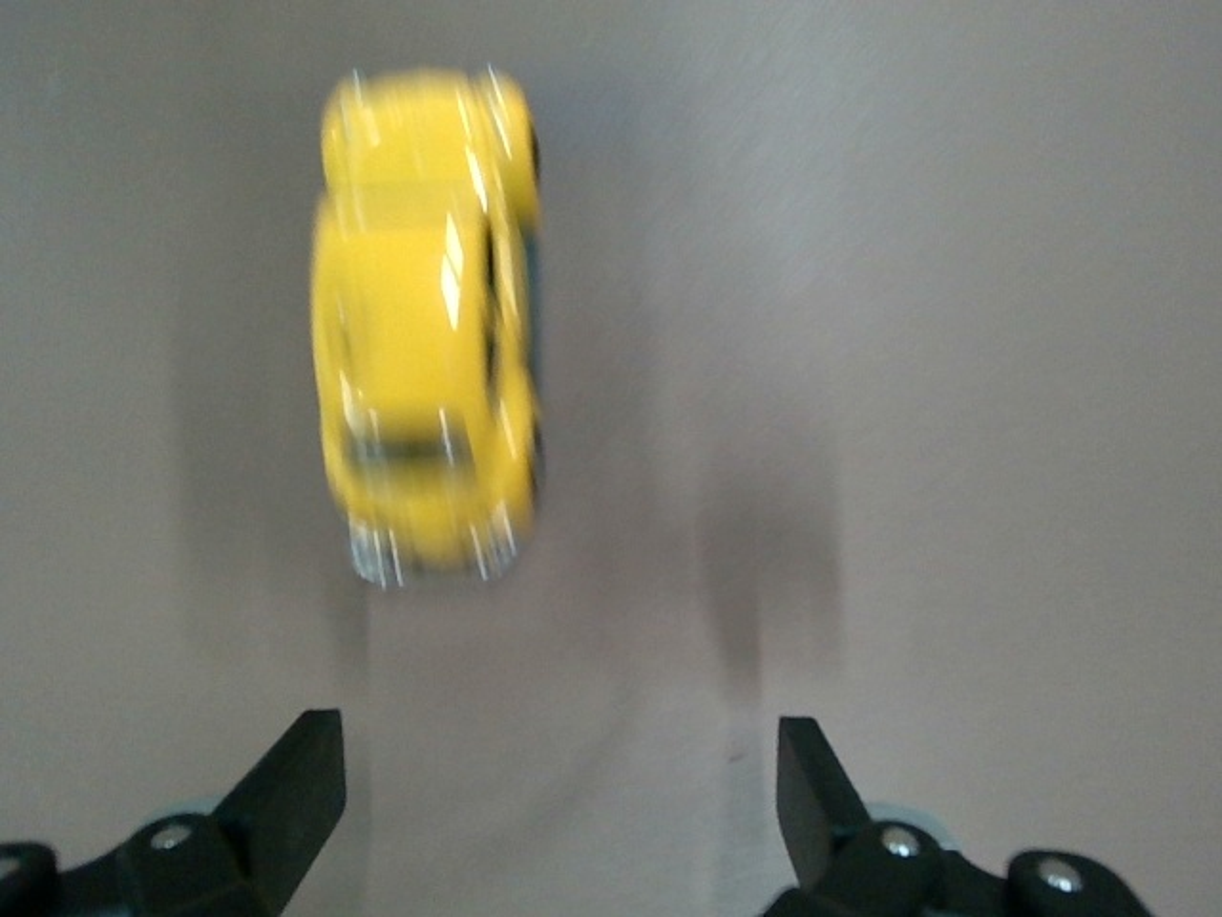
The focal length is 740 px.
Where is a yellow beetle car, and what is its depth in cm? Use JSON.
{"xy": [424, 316], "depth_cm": 13.1}
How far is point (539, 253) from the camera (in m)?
0.177
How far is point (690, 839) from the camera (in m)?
0.169
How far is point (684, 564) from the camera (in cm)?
17.3
